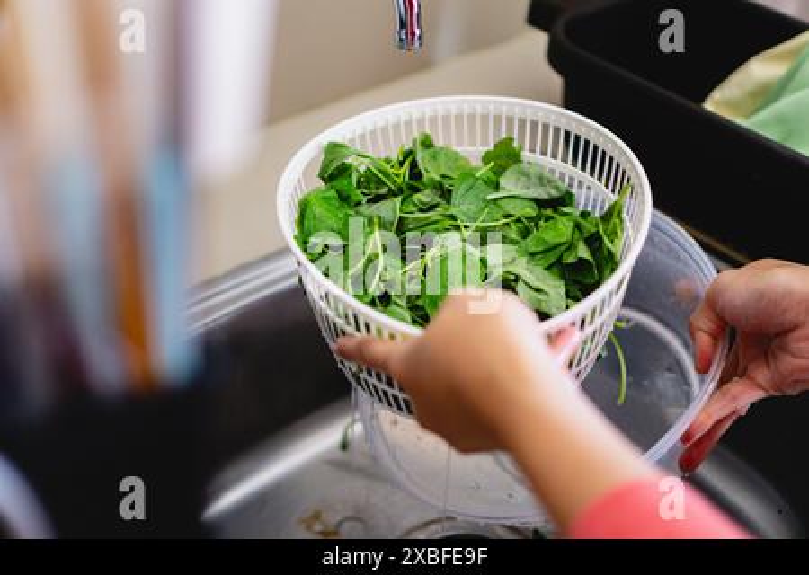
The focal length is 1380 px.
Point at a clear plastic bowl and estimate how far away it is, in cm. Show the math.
Location: (637, 417)
Edges: (417, 496), (712, 277)
Apparent size = sqrt((712 - 417)**2 + (496 - 277)**2) = 367 px
Actual size ~ 25.0 cm
Depth = focal length * actual size / apparent size = 1380 * 25.0 / 367 = 94.0 cm
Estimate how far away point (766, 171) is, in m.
0.887
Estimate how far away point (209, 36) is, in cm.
93.3
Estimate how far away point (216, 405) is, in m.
0.955
